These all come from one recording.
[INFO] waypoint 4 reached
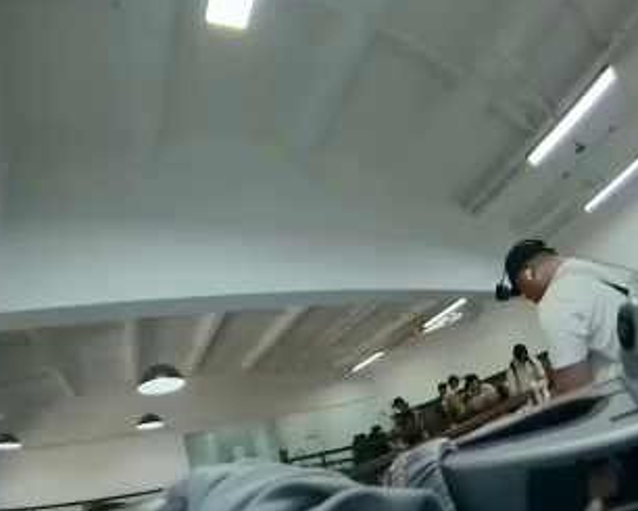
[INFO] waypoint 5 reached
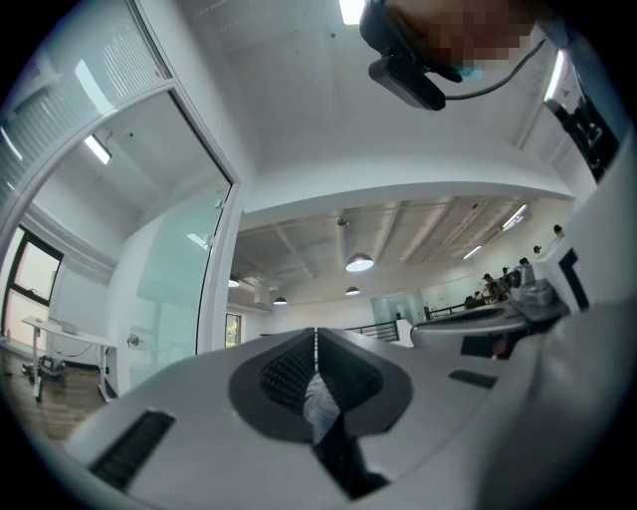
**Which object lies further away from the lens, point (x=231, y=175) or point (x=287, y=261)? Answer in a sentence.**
Between point (x=231, y=175) and point (x=287, y=261), the greater distance from the camera belongs to point (x=287, y=261).

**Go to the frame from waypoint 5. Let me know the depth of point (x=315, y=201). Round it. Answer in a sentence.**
The distance from the camera to point (x=315, y=201) comes out to 1.2 metres.

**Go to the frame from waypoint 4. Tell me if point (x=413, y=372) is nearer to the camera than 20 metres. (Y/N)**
Y

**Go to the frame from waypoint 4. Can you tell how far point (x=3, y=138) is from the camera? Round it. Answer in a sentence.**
From the lens, point (x=3, y=138) is about 1.4 metres away.

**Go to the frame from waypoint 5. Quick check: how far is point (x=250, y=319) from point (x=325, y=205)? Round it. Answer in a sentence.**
From point (x=250, y=319) to point (x=325, y=205) it is 5.6 metres.

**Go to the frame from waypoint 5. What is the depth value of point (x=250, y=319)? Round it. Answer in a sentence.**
Along the camera's viewing axis, point (x=250, y=319) is 5.2 metres out.

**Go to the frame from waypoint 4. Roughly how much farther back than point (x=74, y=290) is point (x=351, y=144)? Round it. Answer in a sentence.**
Taking point (x=74, y=290) as the reference, point (x=351, y=144) is farther away by 2.0 metres.

